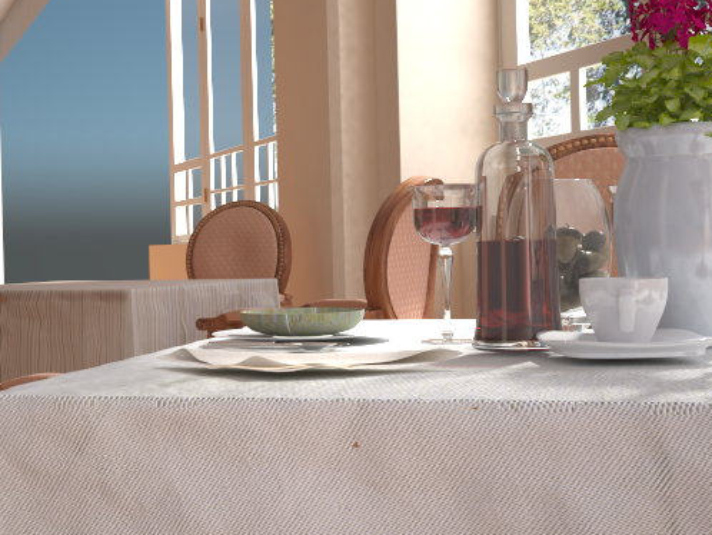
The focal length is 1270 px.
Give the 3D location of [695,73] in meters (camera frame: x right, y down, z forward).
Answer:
(0.27, -0.15, 1.04)

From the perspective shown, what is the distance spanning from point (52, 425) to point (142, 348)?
7.26ft

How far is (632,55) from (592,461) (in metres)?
0.45

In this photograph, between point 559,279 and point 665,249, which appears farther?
point 559,279

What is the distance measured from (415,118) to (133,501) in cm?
332

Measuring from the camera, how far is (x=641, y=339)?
3.07ft

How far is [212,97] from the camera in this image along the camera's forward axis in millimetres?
7212

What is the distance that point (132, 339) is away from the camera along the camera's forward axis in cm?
291

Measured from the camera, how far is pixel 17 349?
305 centimetres

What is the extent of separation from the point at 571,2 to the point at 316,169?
3.32 feet

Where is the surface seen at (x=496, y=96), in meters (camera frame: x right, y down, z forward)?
(0.45, -0.55, 4.12)

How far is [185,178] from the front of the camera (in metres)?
7.83

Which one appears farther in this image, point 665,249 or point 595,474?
point 665,249

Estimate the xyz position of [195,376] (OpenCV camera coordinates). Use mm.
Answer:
(-112, 76, 880)

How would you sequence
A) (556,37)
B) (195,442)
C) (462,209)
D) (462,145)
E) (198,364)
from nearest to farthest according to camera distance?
(195,442) → (198,364) → (462,209) → (556,37) → (462,145)

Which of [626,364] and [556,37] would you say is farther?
[556,37]

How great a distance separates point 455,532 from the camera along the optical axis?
73cm

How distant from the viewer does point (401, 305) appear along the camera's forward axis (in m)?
3.04

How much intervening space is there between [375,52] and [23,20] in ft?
39.0

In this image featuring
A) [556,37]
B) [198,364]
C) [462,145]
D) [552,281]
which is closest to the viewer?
[198,364]

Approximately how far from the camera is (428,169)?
4033 mm

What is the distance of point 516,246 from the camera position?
39.1 inches

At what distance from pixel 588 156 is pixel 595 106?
1703mm
